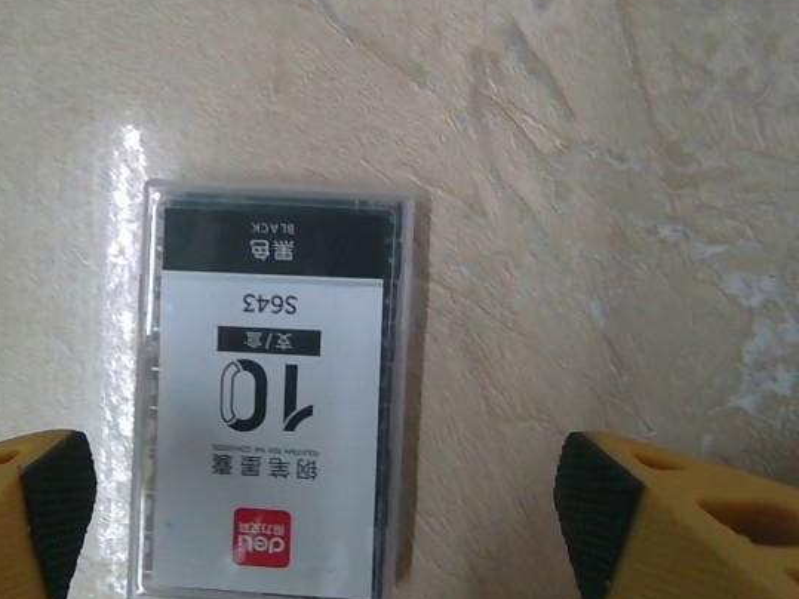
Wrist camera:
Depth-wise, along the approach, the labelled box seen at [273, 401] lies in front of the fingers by 2.4 cm.
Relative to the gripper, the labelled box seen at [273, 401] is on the left.
